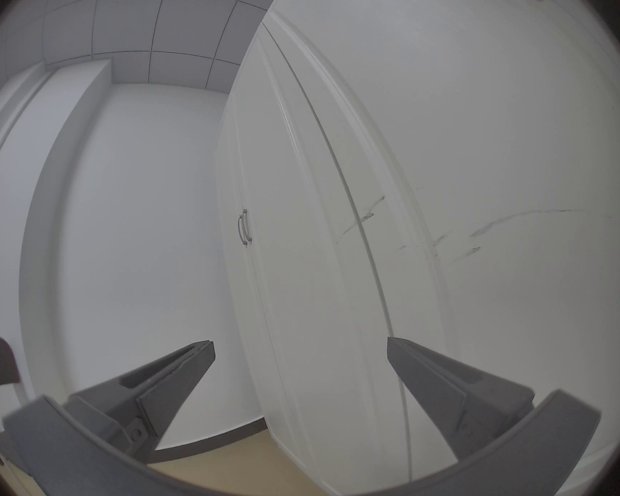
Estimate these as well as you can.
depth at point (229,382) - 84.8 cm
point (278,97) distance from lens - 35.7 cm
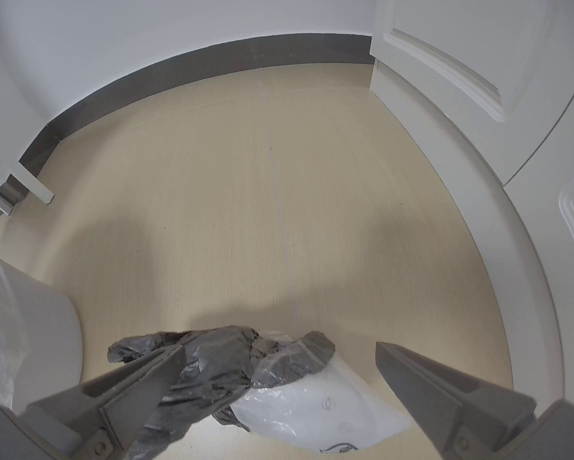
depth at point (444,229) - 23.7 cm
point (326,297) distance from lens - 20.0 cm
